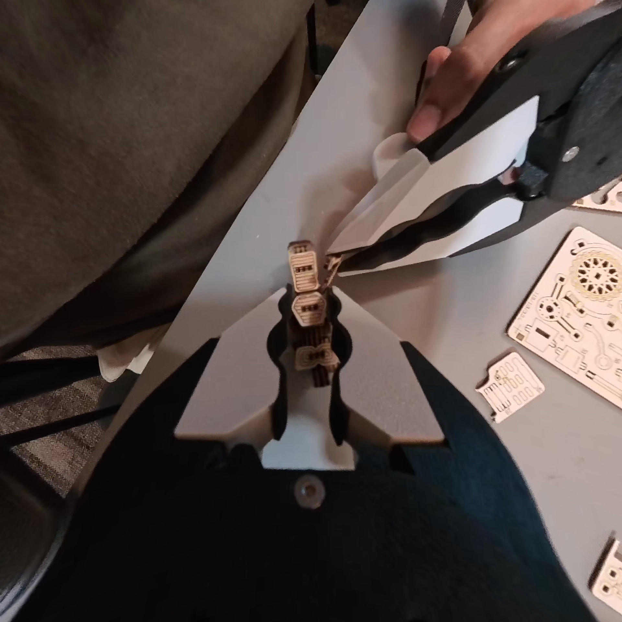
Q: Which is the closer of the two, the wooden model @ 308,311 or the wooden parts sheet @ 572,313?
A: That would be the wooden model.
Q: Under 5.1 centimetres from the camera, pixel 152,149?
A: nope
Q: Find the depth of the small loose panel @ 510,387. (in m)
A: 0.163 metres from the camera.
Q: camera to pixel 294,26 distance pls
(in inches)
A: The camera is 5.9 inches from pixel 294,26.
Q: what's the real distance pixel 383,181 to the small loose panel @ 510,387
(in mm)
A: Somewhere around 147 millimetres.
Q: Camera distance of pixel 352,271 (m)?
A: Estimated at 0.151 metres.
